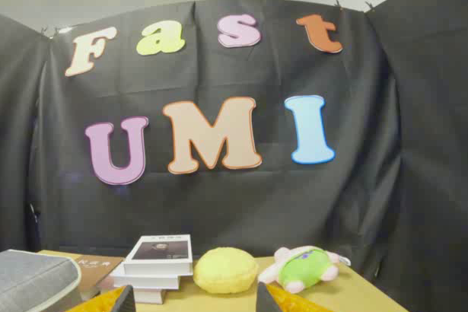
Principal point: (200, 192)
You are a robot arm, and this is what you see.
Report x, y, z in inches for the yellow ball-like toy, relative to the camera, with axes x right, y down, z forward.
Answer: (2.4, 8.7, 22.9)
